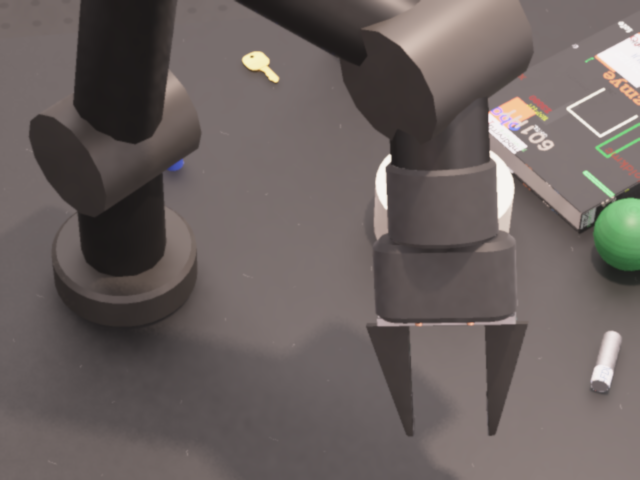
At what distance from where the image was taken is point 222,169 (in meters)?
1.742

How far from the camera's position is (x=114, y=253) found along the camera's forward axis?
159.3 centimetres

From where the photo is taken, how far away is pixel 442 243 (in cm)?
135.6

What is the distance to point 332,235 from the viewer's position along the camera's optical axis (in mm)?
1694

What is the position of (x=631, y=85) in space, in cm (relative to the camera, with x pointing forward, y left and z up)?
(178.5, -26.4, 13.1)

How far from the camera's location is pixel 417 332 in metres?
1.625

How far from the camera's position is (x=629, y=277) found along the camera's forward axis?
5.471 feet

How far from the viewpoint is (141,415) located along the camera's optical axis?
5.137 ft

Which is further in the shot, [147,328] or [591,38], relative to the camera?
[591,38]

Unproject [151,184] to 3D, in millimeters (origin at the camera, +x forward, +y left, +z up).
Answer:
(1558, 124, 41)

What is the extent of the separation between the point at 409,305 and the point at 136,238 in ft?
0.944

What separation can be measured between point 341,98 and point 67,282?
32.4cm

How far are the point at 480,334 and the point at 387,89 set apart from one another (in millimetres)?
338

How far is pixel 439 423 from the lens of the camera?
5.134 feet

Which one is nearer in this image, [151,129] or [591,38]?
[151,129]

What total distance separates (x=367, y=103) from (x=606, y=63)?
489 millimetres

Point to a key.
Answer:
[259,65]
